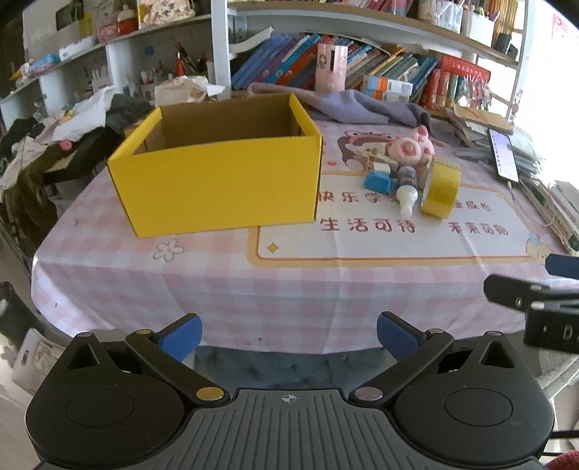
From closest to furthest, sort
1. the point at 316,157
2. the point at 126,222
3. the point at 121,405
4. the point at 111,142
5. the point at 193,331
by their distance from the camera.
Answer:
1. the point at 121,405
2. the point at 193,331
3. the point at 316,157
4. the point at 126,222
5. the point at 111,142

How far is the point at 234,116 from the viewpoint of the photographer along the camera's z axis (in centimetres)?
41.3

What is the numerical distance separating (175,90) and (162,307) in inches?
18.87

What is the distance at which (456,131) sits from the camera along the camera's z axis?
2.110 feet

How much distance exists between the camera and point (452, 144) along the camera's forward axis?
1.968 feet

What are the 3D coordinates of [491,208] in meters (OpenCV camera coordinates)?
(0.374, -0.076, 0.396)

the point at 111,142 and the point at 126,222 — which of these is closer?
the point at 126,222

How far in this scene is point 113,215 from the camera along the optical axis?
13.78 inches

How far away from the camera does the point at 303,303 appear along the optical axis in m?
0.301

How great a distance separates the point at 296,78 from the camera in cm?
68.6

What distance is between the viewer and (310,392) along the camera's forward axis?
0.198 feet

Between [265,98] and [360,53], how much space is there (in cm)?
46.5

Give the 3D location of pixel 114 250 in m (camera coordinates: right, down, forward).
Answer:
(-0.232, 0.001, 0.301)

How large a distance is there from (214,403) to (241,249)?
25.8 centimetres

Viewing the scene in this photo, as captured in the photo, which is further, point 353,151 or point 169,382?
point 353,151

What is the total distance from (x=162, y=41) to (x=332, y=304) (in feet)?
3.607

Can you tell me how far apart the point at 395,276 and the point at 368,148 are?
0.269 m

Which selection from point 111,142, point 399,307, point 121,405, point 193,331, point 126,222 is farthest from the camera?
point 111,142

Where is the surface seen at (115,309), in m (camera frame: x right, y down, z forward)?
(-0.269, 0.091, 0.345)

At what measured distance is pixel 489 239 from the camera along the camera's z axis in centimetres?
33.5

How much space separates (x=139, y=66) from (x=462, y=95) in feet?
3.792

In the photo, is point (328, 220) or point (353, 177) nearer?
point (328, 220)

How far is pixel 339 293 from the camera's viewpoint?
0.289 m
